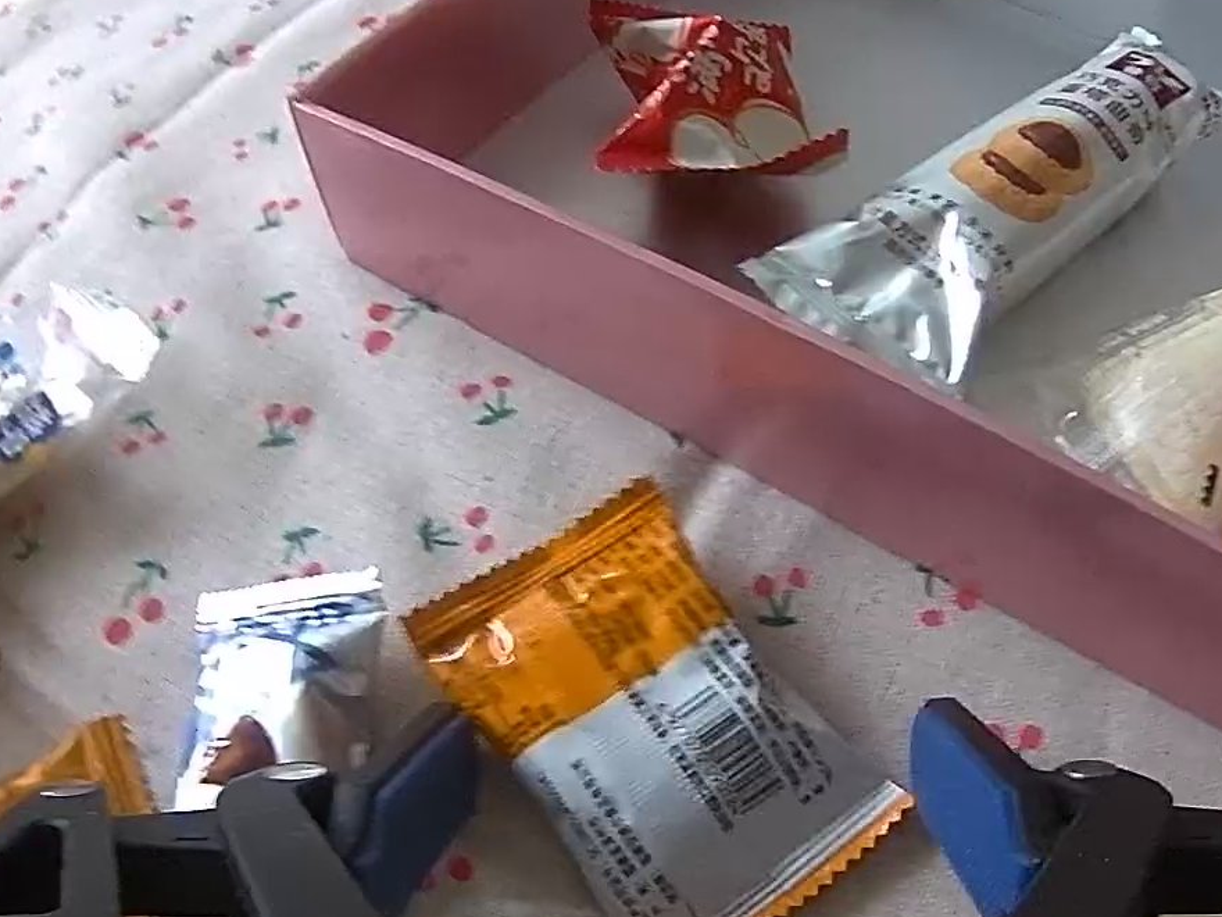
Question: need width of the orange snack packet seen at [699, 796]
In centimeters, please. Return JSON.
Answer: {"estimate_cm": 4.0}

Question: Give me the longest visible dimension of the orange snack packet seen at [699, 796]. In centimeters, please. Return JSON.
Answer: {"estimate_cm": 7.0}

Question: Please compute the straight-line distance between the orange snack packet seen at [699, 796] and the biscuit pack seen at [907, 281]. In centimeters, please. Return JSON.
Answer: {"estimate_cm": 10.1}

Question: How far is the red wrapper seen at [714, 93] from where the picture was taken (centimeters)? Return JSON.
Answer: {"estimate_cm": 20.7}

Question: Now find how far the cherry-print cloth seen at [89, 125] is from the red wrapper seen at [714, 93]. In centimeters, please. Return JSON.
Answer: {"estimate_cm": 19.5}

